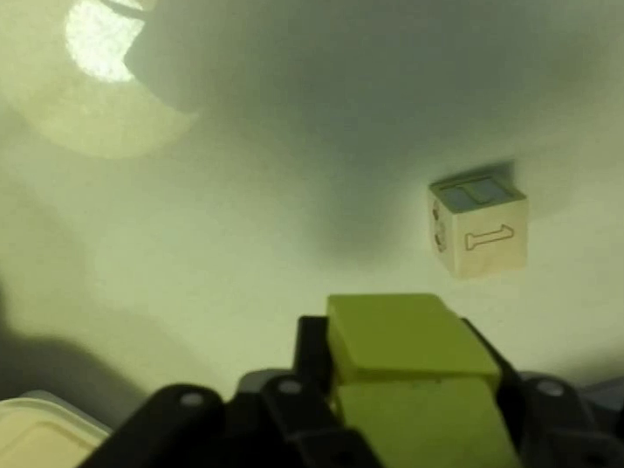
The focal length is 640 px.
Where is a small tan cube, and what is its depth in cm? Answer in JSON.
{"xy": [479, 207], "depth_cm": 24.3}
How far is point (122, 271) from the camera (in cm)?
27.2
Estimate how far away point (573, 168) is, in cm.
26.9
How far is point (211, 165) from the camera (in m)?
0.251
